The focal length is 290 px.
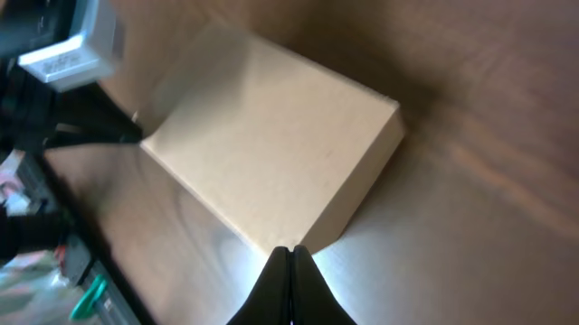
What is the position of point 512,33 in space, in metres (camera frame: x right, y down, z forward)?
(0.198, -0.112, 0.255)

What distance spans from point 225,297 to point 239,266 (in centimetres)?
4.4

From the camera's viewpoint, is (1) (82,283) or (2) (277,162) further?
(1) (82,283)

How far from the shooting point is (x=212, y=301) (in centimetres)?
36.7

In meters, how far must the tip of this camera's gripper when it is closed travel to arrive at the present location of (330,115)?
0.142

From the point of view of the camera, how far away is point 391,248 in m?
0.282

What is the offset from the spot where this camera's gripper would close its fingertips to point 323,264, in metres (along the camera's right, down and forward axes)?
(0.039, 0.075, 0.215)

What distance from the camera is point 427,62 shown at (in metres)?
0.283

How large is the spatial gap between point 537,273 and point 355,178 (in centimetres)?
16.8

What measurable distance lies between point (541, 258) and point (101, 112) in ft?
1.176

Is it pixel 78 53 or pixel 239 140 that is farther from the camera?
pixel 239 140

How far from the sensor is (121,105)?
0.480 meters

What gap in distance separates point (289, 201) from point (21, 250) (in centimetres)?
45.8

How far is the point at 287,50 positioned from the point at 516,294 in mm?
327

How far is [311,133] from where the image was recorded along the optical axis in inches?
8.59

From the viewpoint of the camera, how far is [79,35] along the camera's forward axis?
0.465 ft

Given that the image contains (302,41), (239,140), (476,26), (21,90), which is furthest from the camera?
(302,41)

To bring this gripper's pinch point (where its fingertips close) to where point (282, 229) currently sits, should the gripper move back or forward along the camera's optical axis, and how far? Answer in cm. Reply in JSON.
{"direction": "forward", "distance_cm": 12.3}

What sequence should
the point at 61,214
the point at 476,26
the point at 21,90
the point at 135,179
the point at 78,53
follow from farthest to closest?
the point at 61,214 > the point at 135,179 > the point at 476,26 > the point at 21,90 > the point at 78,53

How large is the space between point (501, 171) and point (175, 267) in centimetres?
39.2

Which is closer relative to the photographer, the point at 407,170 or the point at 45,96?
the point at 45,96

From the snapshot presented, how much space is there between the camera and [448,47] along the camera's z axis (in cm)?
27.6

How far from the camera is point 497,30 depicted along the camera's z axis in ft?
0.853

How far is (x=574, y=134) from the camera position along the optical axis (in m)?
0.231

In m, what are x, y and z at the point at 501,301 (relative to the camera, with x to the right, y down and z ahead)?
(0.179, 0.117, 0.242)

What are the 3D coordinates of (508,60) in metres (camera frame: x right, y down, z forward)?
(0.194, -0.089, 0.254)

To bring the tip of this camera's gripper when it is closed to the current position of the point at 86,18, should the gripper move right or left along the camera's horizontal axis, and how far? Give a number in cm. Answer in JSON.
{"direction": "left", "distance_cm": 10.1}
